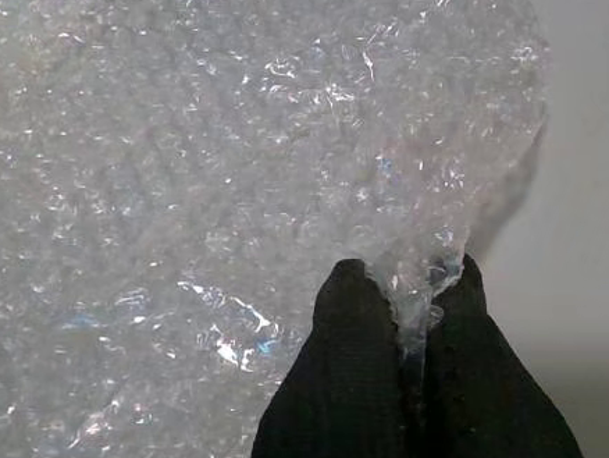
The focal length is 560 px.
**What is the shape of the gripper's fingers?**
The fingers are tapered, narrowing toward rounded tips.

**How far from the camera would you say the bubble wrap located at <187, 121> is? (in cm) Leave out the unit.**
13.3

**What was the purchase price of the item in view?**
The photo cannot show that.

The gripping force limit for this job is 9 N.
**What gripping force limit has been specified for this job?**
The specified gripping force limit is 9 N.

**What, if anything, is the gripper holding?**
Clear bubble wrap.

